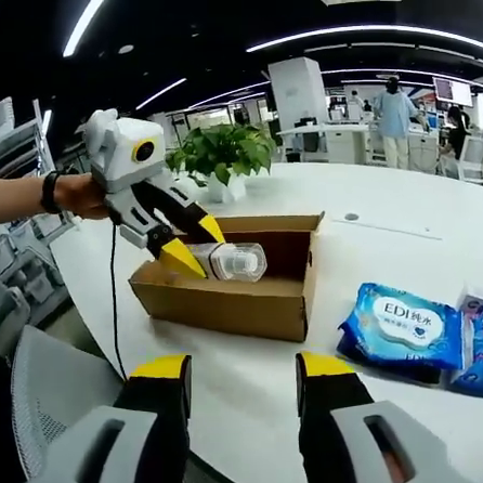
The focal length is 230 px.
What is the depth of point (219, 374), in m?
0.28
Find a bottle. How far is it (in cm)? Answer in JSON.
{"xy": [239, 262], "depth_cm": 19.0}
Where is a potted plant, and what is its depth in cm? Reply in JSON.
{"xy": [223, 152], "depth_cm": 68.5}
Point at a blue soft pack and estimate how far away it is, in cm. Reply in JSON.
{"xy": [394, 325], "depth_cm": 23.1}
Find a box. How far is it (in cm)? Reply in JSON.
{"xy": [271, 308], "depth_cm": 27.4}
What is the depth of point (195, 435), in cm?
20.9
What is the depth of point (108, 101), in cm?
375.1
